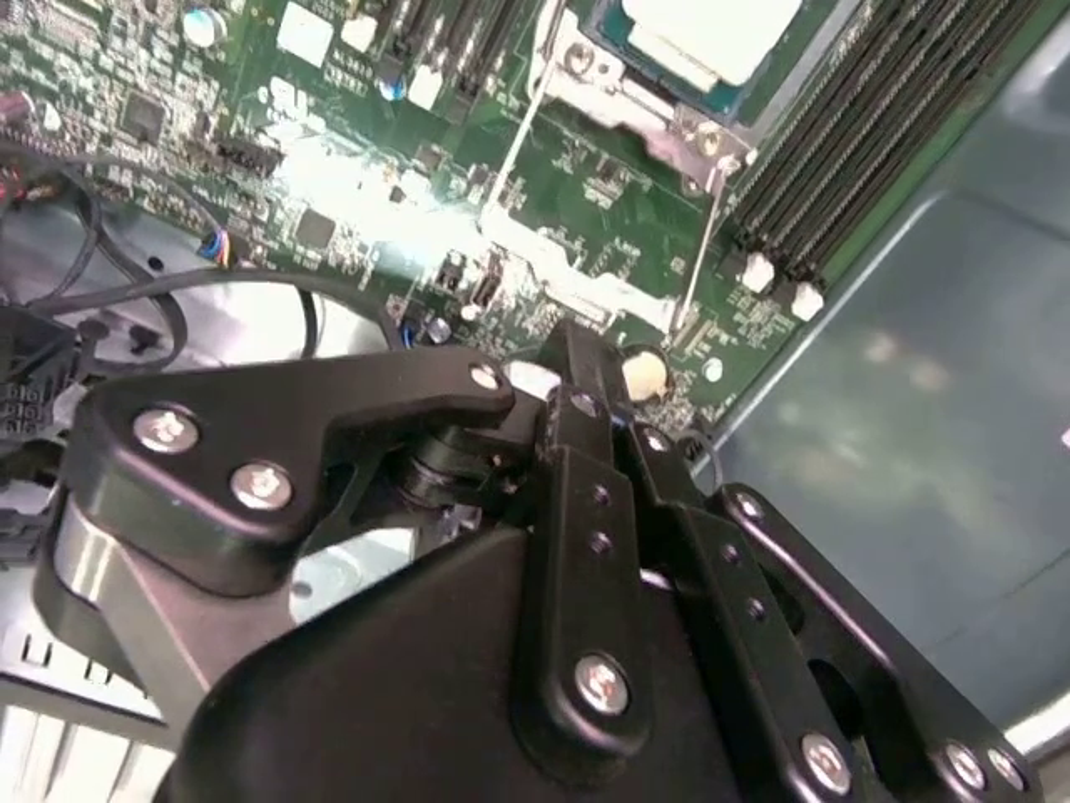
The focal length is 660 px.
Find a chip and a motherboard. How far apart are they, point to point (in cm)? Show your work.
Chip: at (142, 116), depth ≈ 20.1 cm
Motherboard: at (666, 174), depth ≈ 21.1 cm
Difference in the image plane ≈ 16.3 cm
Depth difference = 21.1 − 20.1 = 1.0 cm
Distance = √(difference in the image plane² + depth difference²) = √(16.3² + 1.0²) = 16.3 cm
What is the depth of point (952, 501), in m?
0.155
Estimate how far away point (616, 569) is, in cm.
7.9
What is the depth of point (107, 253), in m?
0.217
